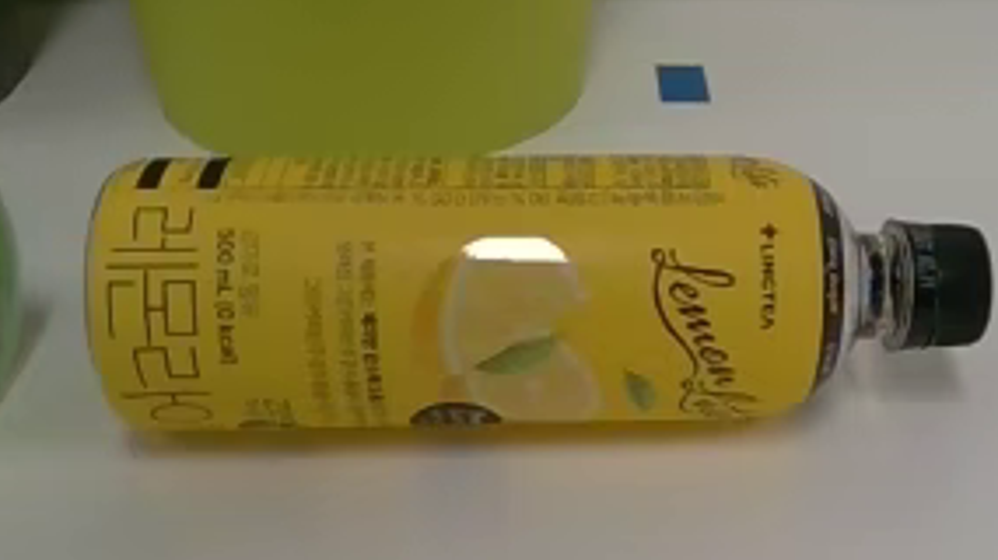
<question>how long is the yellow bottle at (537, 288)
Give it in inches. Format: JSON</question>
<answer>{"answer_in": 8.0}</answer>
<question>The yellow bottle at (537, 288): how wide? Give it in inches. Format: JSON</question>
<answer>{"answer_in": 2.4}</answer>
